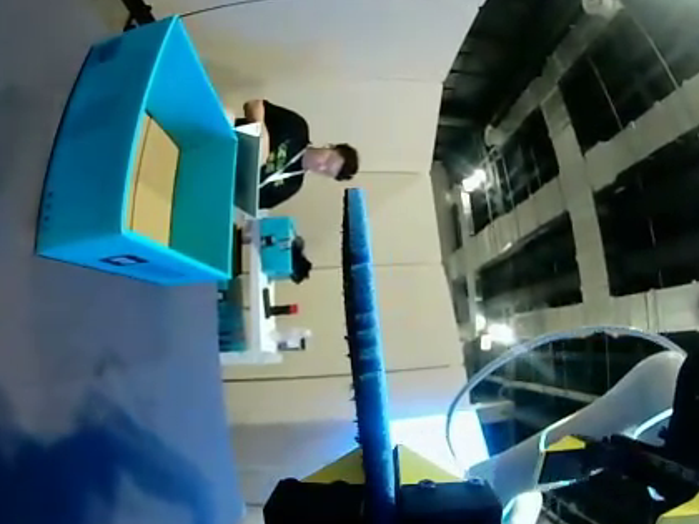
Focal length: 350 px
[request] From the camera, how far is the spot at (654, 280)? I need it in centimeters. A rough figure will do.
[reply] From the lens, the spot at (654, 280) is about 262 cm away.
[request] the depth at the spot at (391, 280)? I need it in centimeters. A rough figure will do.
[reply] Measured from the camera, the spot at (391, 280) is 244 cm away.
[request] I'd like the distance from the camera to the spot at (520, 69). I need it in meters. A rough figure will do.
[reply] The spot at (520, 69) has a depth from the camera of 4.15 m.
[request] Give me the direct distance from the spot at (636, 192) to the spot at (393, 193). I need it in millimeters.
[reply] Between the spot at (636, 192) and the spot at (393, 193), the distance is 2687 mm.
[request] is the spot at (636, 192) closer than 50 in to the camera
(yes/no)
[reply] no
